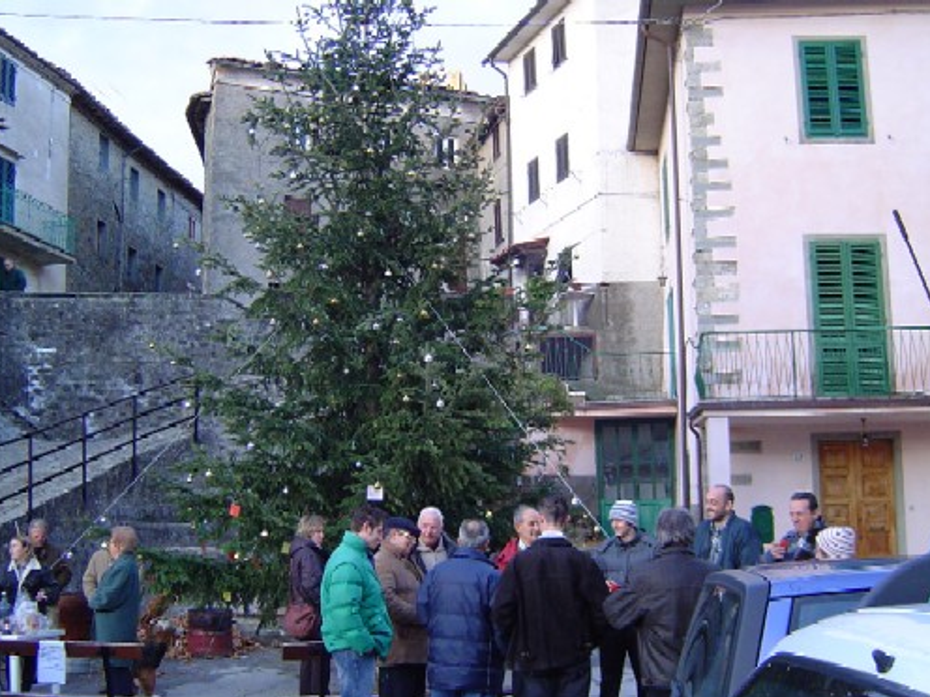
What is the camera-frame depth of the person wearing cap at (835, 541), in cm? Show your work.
Edges: (815, 543), (856, 543)
Actual size across the line of sight ≈ 24.0 cm
Size in the image = 856 - 815 = 41 px
Focal length ≈ 1180 px
Distance = focal length × actual size / size in the image = 1180 × 24.0 / 41 = 690.7 cm
